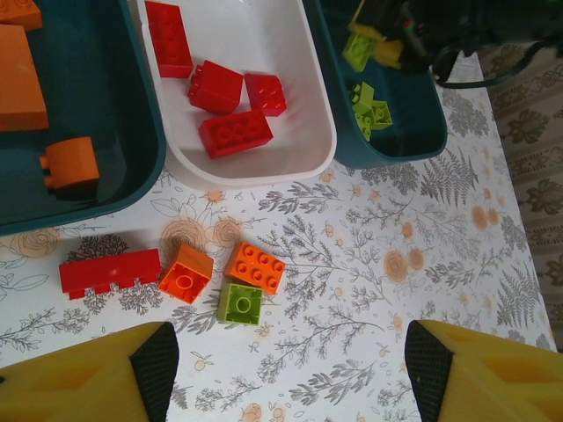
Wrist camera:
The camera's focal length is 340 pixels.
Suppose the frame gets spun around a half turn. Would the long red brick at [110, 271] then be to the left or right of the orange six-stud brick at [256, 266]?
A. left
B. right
B
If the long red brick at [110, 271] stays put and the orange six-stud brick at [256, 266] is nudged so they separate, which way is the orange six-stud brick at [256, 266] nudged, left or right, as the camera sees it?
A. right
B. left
A
